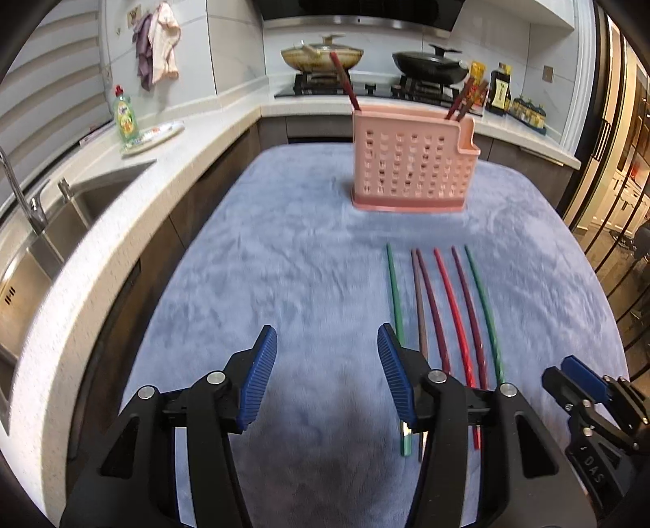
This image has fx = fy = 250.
<question>Checking: how far is the point at [310, 94] from my camera right now? [meters]</question>
<answer>0.707 meters</answer>
<question>How far is the point at [133, 342] from where the picture was taken? [meters]</question>
<answer>0.263 meters</answer>
<question>Compute the depth of the point at [386, 397] in camera coordinates. [meters]</question>
<answer>0.188 meters</answer>
<question>Is the point at [170, 123] in excess of 1.2 meters from the lens?</question>
<answer>No</answer>
<question>How distant is the point at [513, 344] from the point at [170, 123]? [meters]</question>
<answer>0.914 meters</answer>
<question>What's the range from the camera to the point at [354, 84]? [meters]</question>
<answer>0.887 meters</answer>
<question>How much distance separates the camera from the point at [199, 268]? [meters]</question>
<answer>0.292 meters</answer>
<question>I'm wondering how far the point at [199, 268] is from the point at [386, 397]. [meters]</question>
<answer>0.261 meters</answer>
